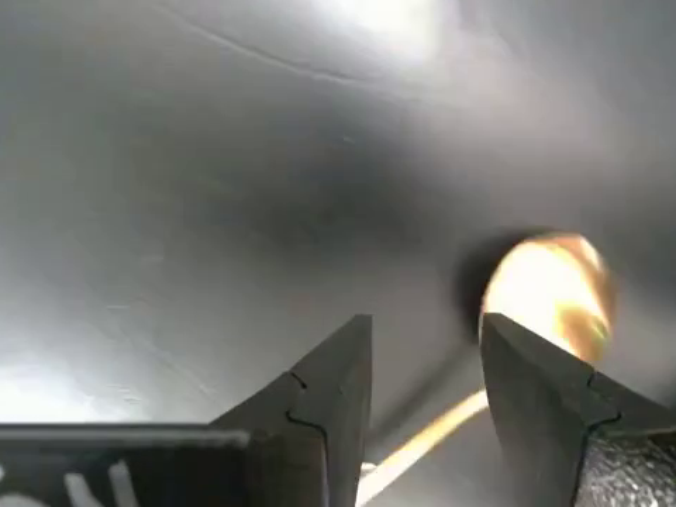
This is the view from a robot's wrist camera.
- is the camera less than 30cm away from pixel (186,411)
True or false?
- True
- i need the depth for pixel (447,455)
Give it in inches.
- 6.7in
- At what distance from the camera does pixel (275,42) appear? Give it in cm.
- 12.7cm
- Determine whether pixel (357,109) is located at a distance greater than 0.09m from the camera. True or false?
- True
